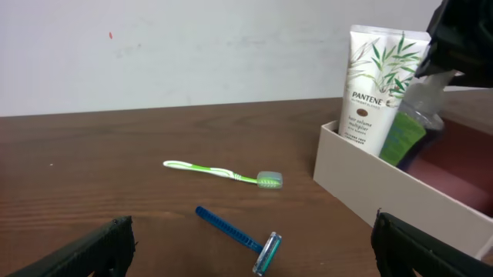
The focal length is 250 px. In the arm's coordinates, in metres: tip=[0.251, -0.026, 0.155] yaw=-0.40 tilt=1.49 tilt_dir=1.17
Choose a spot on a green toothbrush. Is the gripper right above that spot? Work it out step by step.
Green toothbrush: pixel (269, 179)
Where the gripper would land: below the picture
Offset right in the picture ≈ 0.032 m
Offset up in the picture ≈ 0.212 m
Picture right, in the arm's axes = (cos(yaw), sin(yaw)) = (cos(-0.40), sin(-0.40)) = (0.921, -0.389)
Picture up, in the arm's axes = (-sin(yaw), cos(yaw)) = (0.389, 0.921)
Move = offset right × picture right + offset up × picture up = 0.032 × (0.921, -0.389) + 0.212 × (0.389, 0.921) = (0.112, 0.183) m
Target = tip + move = (0.251, -0.026) + (0.112, 0.183) = (0.363, 0.157) m
Length of the move = √(0.112² + 0.183²) = 0.215 m
Lined up (within 0.02 m)? 0.215 ≥ 0.02, so no
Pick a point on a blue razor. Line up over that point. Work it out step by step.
Blue razor: pixel (266, 251)
Where the gripper would land: below the picture
Offset right in the picture ≈ 0.021 m
Offset up in the picture ≈ 0.098 m
Picture right, in the arm's axes = (cos(yaw), sin(yaw)) = (cos(-0.40), sin(-0.40)) = (0.921, -0.389)
Picture up, in the arm's axes = (-sin(yaw), cos(yaw)) = (0.389, 0.921)
Move = offset right × picture right + offset up × picture up = 0.021 × (0.921, -0.389) + 0.098 × (0.389, 0.921) = (0.057, 0.082) m
Target = tip + move = (0.251, -0.026) + (0.057, 0.082) = (0.308, 0.056) m
Length of the move = √(0.057² + 0.082²) = 0.100 m
Lined up before moving (within 0.02 m)? 0.100 ≥ 0.02, so no
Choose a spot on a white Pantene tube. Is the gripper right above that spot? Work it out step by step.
White Pantene tube: pixel (387, 49)
Where the gripper would land: below the picture
Offset right in the picture ≈ 0.127 m
Offset up in the picture ≈ 0.174 m
Picture right, in the arm's axes = (cos(yaw), sin(yaw)) = (cos(-0.40), sin(-0.40)) = (0.921, -0.389)
Picture up, in the arm's axes = (-sin(yaw), cos(yaw)) = (0.389, 0.921)
Move = offset right × picture right + offset up × picture up = 0.127 × (0.921, -0.389) + 0.174 × (0.389, 0.921) = (0.185, 0.111) m
Target = tip + move = (0.251, -0.026) + (0.185, 0.111) = (0.436, 0.085) m
Length of the move = √(0.185² + 0.111²) = 0.216 m
Lined up (within 0.02 m)? 0.216 ≥ 0.02, so no
